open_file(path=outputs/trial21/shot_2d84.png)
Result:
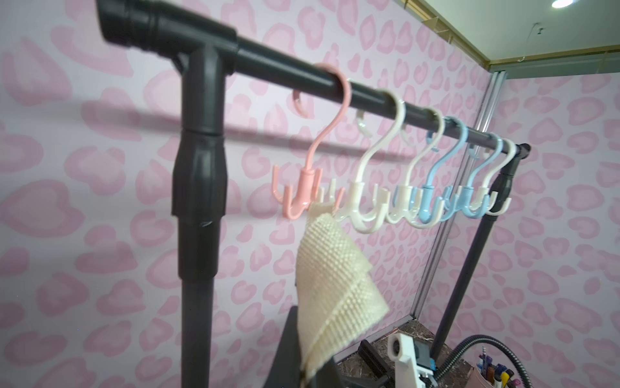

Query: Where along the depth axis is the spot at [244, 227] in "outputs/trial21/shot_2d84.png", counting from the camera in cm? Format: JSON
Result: {"value_cm": 43.3}
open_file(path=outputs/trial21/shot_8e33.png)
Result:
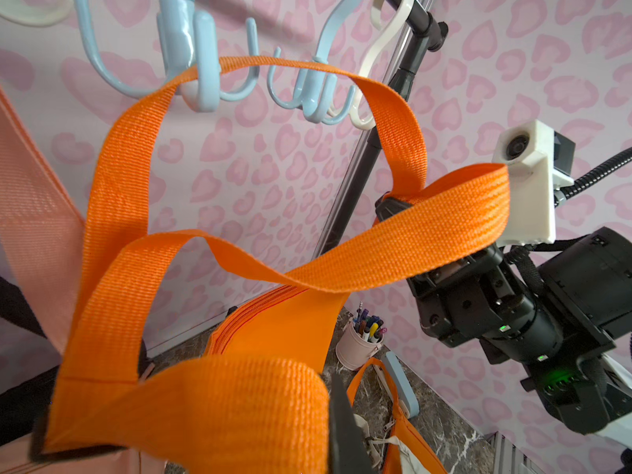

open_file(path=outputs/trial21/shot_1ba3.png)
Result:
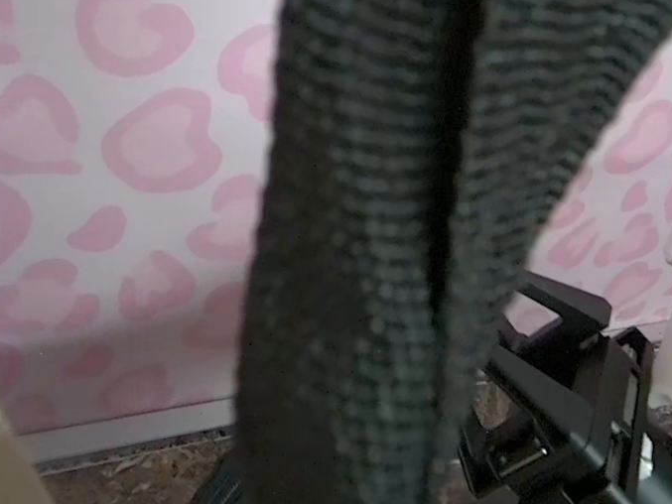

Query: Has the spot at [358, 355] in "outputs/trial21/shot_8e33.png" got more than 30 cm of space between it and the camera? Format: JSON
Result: {"value": true}
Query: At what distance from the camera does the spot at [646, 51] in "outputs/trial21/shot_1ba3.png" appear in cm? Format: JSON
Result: {"value_cm": 5.7}
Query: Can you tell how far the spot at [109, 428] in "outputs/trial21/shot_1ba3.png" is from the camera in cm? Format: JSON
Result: {"value_cm": 54.5}
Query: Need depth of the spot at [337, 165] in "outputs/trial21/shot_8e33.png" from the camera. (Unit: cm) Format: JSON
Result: {"value_cm": 78.3}
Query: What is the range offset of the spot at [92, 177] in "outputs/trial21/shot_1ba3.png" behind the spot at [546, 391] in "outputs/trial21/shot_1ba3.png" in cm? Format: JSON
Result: {"value_cm": 9.3}
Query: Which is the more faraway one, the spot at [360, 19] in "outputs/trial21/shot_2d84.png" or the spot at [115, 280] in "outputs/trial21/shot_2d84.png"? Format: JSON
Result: {"value": "spot at [360, 19] in \"outputs/trial21/shot_2d84.png\""}
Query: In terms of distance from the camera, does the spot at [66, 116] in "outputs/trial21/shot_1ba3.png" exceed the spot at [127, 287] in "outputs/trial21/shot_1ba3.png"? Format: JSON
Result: {"value": false}
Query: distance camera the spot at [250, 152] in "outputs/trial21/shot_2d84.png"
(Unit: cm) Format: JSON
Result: {"value_cm": 40.1}
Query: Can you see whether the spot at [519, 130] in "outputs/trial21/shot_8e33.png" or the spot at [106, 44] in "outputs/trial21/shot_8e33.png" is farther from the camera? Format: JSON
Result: {"value": "spot at [106, 44] in \"outputs/trial21/shot_8e33.png\""}
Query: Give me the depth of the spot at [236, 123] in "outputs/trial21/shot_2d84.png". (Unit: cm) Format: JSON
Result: {"value_cm": 37.3}
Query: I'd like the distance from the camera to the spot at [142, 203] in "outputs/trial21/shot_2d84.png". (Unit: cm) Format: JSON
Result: {"value_cm": 32.9}
